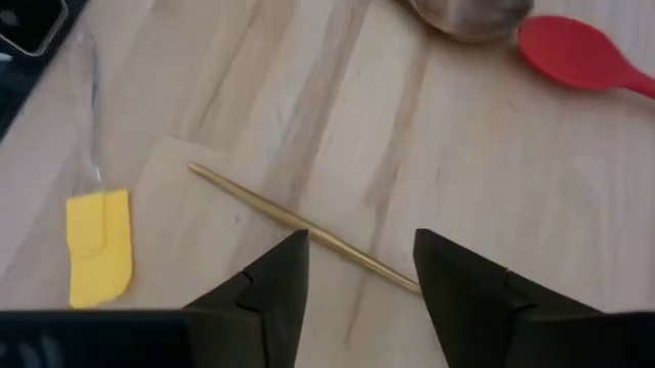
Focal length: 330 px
Lining up the fingers on the red spoon means moving them 12.9 centimetres to the right and 6.3 centimetres up.
The forward distance from the fingertips along the gripper's axis to the red spoon is 11.3 centimetres.
